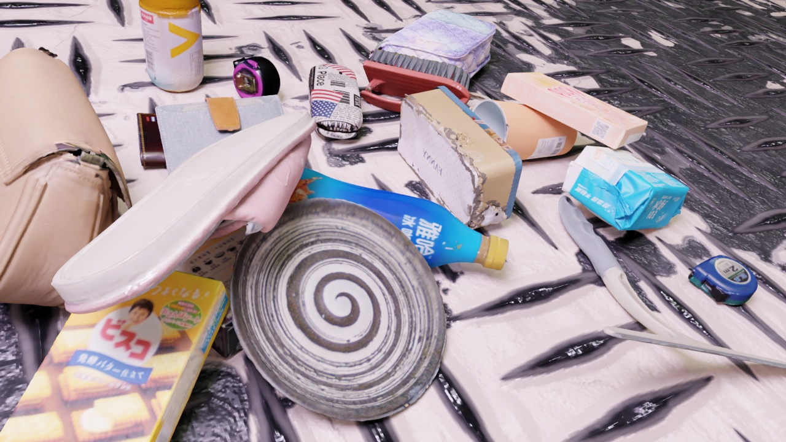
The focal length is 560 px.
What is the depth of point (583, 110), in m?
0.662
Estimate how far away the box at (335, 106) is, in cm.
71.9
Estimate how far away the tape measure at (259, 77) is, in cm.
70.2
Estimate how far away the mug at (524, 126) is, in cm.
70.0
